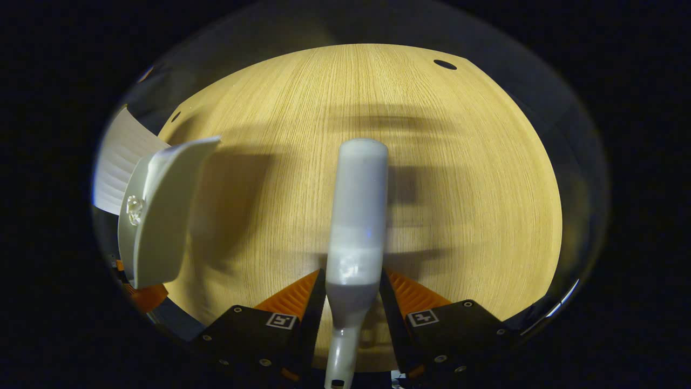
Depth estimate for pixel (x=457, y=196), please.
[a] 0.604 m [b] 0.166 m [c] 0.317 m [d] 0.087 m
b
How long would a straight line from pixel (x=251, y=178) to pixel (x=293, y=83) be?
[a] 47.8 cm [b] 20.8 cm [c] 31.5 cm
b
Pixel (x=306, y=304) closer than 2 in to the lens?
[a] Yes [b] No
b
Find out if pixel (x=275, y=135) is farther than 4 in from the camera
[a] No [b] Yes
b
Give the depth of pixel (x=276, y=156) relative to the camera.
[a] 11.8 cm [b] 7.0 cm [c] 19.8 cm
c
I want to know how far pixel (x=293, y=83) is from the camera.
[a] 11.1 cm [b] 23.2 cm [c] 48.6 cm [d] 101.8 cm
b
